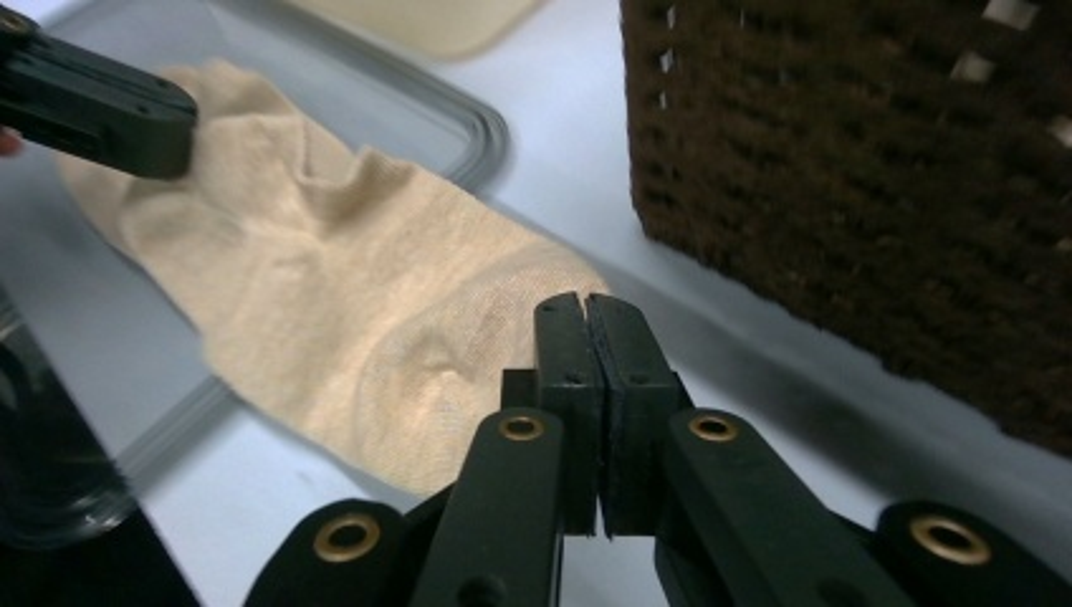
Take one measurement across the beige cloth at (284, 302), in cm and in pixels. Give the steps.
True size ≈ 7.8 cm
Edges: (232, 389), (375, 153)
Size in pixels = √((375 - 232)² + (389 - 153)²) = 276 px
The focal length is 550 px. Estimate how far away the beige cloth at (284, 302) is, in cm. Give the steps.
Distance = focal length · true size / size in pixels = 550 · 7.8 / 276 = 15.5 cm
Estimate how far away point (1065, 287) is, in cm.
9.9
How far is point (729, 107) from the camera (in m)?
0.120
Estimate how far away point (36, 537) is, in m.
0.149
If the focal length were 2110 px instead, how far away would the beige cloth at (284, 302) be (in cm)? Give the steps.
Distance = focal length · true size / size in pixels = 2110 · 7.8 / 276 = 59.6 cm
